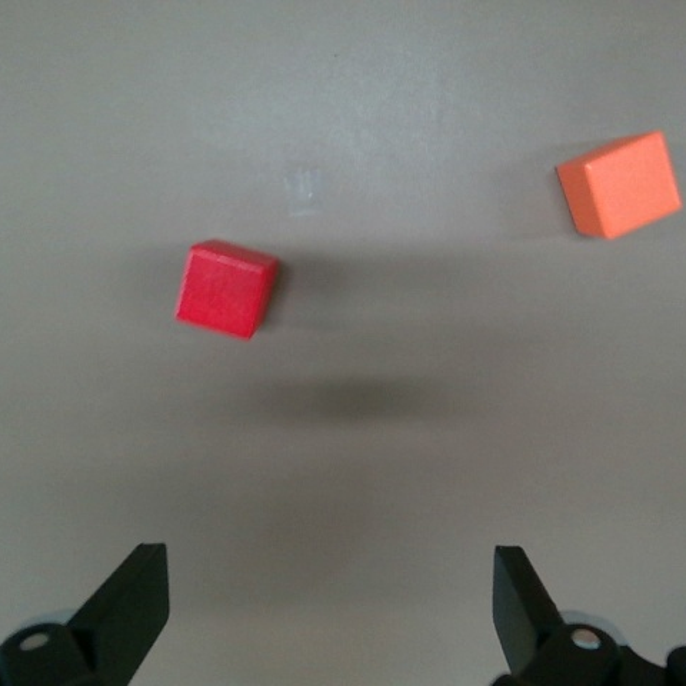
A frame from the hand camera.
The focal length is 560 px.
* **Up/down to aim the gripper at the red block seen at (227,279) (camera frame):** up
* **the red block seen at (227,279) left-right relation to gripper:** left
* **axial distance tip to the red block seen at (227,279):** 7.5 in
